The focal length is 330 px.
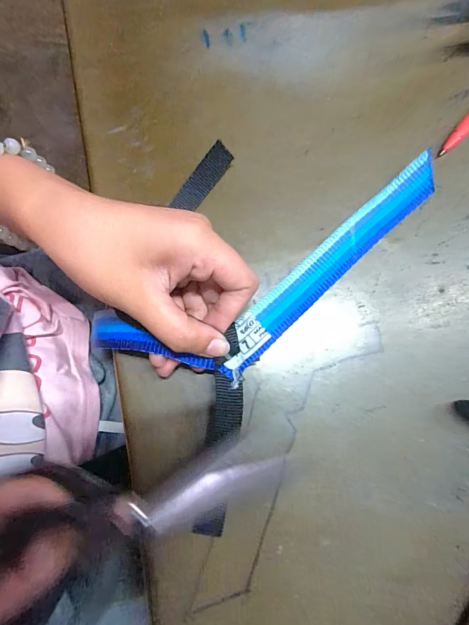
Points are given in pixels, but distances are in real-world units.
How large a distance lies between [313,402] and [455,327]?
10.5cm

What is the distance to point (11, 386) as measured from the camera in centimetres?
25.5

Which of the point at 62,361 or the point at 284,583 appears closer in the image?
the point at 284,583

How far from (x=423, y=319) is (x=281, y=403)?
0.108 meters

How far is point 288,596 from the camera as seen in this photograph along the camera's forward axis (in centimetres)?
18.2

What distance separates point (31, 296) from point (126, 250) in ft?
0.698

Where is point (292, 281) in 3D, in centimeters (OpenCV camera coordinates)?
(3.8, -2.1, 21.5)

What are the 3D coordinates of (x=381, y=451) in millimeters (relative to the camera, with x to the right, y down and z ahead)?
(89, 84, 198)

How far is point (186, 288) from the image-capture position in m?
0.195

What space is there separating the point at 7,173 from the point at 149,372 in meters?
0.135

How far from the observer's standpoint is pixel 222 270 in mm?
167

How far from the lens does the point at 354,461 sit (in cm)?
19.5

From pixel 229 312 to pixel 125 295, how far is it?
0.055 meters

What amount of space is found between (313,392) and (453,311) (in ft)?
0.353

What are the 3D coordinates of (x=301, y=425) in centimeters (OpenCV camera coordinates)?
(4.1, 6.9, 19.9)

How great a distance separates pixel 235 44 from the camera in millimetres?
256

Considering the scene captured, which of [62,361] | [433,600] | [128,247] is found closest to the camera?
[128,247]

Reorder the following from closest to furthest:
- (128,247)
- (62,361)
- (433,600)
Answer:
(128,247) → (433,600) → (62,361)

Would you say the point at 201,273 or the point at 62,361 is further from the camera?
the point at 62,361

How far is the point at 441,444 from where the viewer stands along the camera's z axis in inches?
7.83

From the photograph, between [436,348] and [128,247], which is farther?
[436,348]

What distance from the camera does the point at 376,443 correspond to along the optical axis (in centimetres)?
19.8

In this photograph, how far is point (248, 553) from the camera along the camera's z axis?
0.186m
